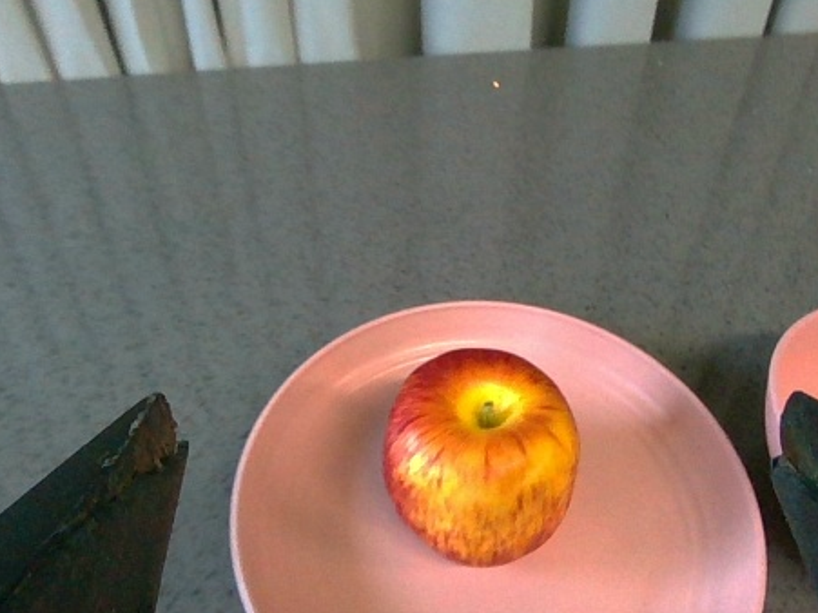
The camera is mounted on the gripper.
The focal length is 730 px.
Operator: will need to grip the apple, how wide is it
[1] 0.10 meters
[2] 0.07 meters
Robot: 2
Operator: How far is the plate @ [646, 584] from where the picture was taken?
[1] 0.16 meters
[2] 0.26 meters
[3] 0.72 meters
[4] 0.43 meters
Robot: 2
